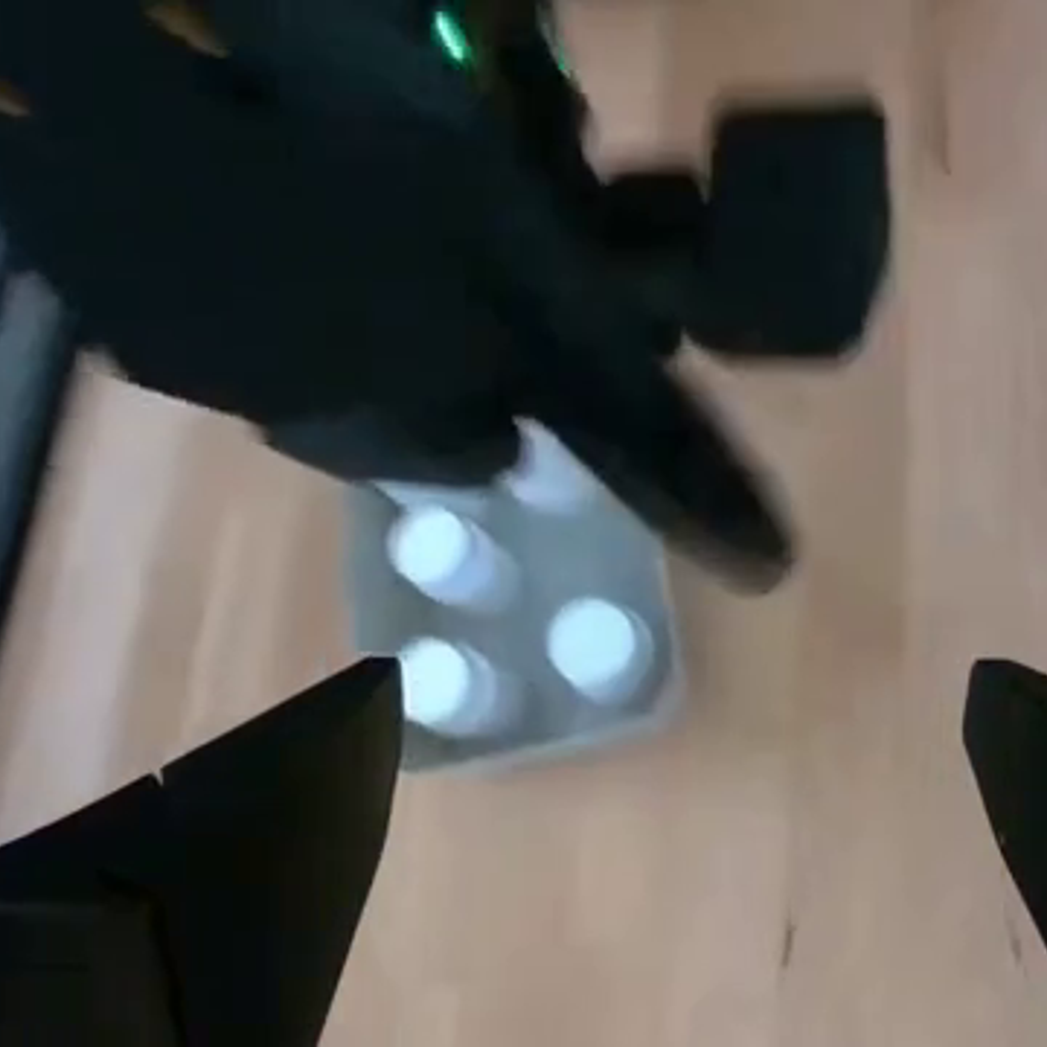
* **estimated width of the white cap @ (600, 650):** 4.4 centimeters
